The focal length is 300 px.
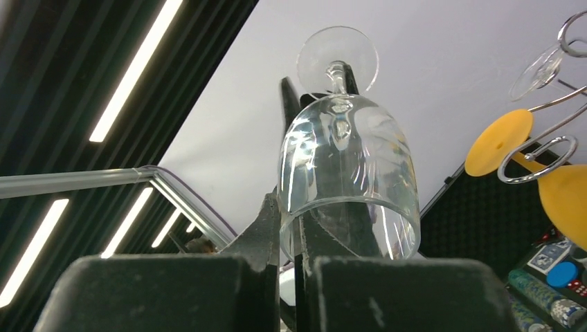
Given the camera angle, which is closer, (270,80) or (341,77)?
(341,77)

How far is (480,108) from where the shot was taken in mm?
668

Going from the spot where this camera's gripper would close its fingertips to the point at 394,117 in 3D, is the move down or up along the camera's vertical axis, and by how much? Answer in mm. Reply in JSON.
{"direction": "up", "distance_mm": 137}

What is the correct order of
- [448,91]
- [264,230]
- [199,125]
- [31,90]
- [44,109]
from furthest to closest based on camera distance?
1. [44,109]
2. [31,90]
3. [199,125]
4. [448,91]
5. [264,230]

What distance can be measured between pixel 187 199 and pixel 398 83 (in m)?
0.665

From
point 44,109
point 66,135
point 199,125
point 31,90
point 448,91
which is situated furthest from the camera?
point 66,135

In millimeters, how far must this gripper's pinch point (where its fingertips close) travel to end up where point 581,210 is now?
288

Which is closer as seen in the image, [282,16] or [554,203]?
[554,203]

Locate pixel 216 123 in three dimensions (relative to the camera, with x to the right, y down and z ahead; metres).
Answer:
(-0.220, -0.126, 0.868)

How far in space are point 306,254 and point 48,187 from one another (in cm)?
75.1

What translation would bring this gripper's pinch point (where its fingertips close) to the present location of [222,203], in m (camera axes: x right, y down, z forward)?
(-0.202, 0.089, 0.728)

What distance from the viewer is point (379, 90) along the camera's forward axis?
729mm

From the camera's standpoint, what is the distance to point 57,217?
93.89 inches

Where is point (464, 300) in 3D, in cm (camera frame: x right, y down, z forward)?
(1.8, 1.4, 3.1)

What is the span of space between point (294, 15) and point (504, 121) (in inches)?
24.91

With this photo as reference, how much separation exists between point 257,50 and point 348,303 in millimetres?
858

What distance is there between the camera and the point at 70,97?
1775mm

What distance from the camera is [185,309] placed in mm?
31

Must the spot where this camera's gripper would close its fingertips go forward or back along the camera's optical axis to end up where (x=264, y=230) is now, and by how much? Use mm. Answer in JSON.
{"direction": "back", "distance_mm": 53}

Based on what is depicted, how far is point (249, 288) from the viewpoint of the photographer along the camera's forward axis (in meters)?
0.041

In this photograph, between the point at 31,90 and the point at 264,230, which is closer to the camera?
the point at 264,230

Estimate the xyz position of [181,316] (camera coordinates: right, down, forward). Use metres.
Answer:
(-0.011, 0.015, 0.030)

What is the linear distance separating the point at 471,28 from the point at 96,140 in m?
2.343

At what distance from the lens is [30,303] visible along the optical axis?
289.7 cm

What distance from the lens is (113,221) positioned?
10.098ft

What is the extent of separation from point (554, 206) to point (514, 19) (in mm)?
550

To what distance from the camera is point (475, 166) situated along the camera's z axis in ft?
0.974
